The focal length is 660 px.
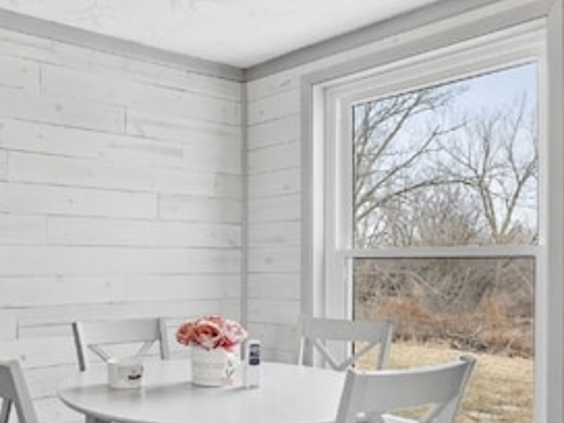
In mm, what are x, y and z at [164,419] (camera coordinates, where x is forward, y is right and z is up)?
(1637, -299, -536)

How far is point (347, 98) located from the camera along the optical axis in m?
3.61

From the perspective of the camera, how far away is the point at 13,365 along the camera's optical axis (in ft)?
4.73

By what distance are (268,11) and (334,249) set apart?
122cm

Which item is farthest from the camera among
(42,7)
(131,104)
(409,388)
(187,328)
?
(131,104)

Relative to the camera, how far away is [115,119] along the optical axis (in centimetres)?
329

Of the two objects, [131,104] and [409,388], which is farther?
[131,104]

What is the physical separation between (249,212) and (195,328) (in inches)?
70.0

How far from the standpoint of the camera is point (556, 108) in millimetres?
2788

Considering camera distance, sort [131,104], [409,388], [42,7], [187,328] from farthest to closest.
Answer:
[131,104] → [42,7] → [187,328] → [409,388]

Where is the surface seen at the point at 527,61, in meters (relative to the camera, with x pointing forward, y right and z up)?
(3.02, 0.94, 0.59)

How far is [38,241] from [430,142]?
6.13 ft

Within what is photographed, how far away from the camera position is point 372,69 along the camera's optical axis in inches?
134

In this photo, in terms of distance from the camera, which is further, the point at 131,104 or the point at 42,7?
the point at 131,104

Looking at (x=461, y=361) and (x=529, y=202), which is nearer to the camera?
(x=461, y=361)

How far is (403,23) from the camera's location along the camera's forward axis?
3.27 m

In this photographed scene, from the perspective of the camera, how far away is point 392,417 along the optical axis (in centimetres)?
322

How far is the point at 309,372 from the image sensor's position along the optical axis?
2448mm

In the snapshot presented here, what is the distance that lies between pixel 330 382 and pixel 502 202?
122 centimetres

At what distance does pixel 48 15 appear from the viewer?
2924mm

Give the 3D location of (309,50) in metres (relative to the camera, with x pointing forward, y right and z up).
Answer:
(3.61, 0.11, 0.82)

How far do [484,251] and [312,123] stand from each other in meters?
1.09

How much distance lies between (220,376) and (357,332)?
834 millimetres
